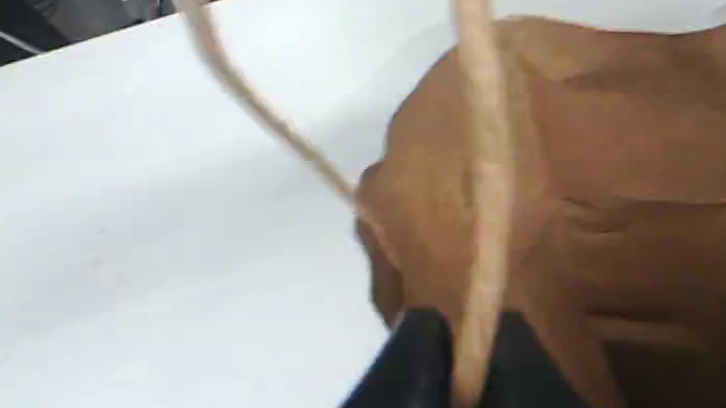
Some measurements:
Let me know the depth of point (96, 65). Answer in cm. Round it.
The camera is 94 cm from point (96, 65).
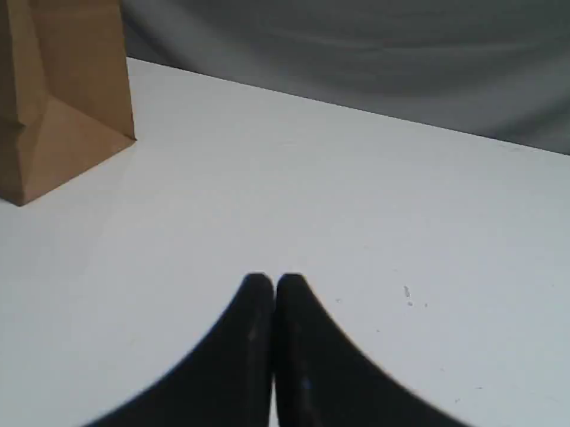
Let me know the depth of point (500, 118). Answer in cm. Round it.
The camera is 124 cm from point (500, 118).
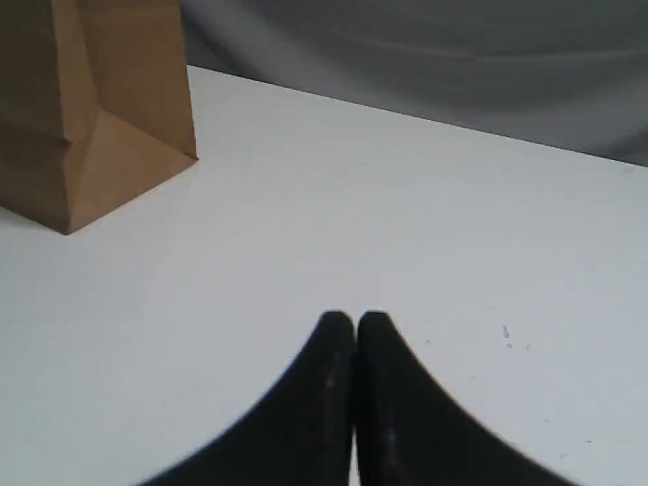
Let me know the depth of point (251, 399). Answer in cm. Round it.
The camera is 35 cm from point (251, 399).
